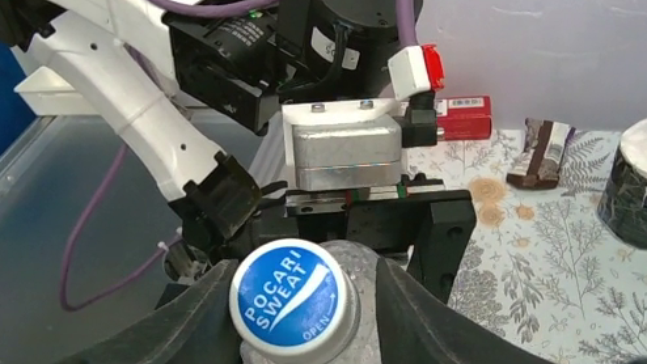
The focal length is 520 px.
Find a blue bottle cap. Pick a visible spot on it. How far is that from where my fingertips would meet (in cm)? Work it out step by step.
Where the fingertips would meet: at (307, 269), depth ~ 14.9 cm
Blue bottle cap: at (292, 309), depth ~ 12.1 cm
Forward = object depth - fingertip depth = 12.1 - 14.9 = -2.8 cm
Right of the fingertips ~ -0.3 cm
Down from the fingertips ~ 0.6 cm
Distance = sqrt(forward**2 + right**2 + down**2) = sqrt((-2.8)**2 + (-0.3)**2 + 0.6**2) = 2.9 cm
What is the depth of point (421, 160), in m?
0.69
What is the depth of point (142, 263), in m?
0.66
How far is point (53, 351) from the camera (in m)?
0.59
